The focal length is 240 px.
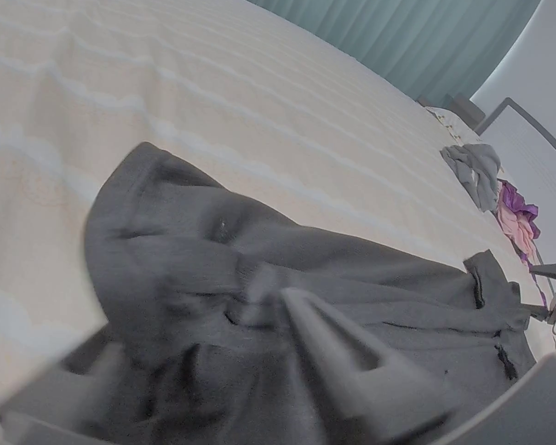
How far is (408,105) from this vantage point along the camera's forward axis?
90.4 cm

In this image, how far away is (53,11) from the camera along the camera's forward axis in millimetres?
141

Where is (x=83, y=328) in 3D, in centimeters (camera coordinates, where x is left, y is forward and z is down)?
(7.3, 7.3, 4.7)

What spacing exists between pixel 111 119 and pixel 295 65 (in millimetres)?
386

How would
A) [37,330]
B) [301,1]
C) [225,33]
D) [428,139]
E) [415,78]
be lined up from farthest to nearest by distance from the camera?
[415,78] > [301,1] > [428,139] > [225,33] > [37,330]

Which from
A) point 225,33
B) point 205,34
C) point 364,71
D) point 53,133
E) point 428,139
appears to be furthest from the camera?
point 364,71

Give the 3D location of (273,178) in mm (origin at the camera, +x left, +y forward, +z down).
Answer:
(3, 185, -34)

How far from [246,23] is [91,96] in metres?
0.547

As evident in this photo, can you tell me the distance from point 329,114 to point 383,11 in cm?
144.2

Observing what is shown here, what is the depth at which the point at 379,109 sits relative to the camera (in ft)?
1.729

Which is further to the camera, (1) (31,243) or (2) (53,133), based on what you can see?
(2) (53,133)

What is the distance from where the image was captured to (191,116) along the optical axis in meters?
0.171

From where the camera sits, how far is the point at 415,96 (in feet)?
5.038

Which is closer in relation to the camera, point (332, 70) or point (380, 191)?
point (380, 191)

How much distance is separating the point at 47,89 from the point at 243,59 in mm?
271

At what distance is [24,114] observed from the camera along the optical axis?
0.086 m

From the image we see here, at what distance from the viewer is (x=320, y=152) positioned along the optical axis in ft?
0.810

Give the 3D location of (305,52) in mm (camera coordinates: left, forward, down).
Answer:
(-90, 528, -431)

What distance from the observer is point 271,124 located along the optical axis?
229 millimetres

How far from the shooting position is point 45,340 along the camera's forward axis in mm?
62

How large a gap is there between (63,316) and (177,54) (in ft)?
0.926

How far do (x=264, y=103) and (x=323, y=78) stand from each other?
0.266 metres

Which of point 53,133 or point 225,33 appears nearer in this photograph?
point 53,133
